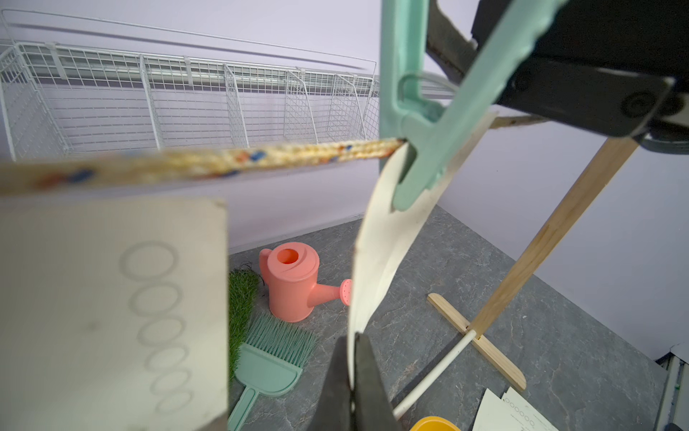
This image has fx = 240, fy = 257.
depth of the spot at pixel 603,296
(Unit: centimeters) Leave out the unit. 63.9
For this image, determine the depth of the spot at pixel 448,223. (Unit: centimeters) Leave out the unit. 86.6
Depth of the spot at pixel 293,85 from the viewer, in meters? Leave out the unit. 0.497
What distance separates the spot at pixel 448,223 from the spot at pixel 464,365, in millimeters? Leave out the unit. 484
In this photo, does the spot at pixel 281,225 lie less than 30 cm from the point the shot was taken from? Nope.
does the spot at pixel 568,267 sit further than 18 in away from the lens Yep.
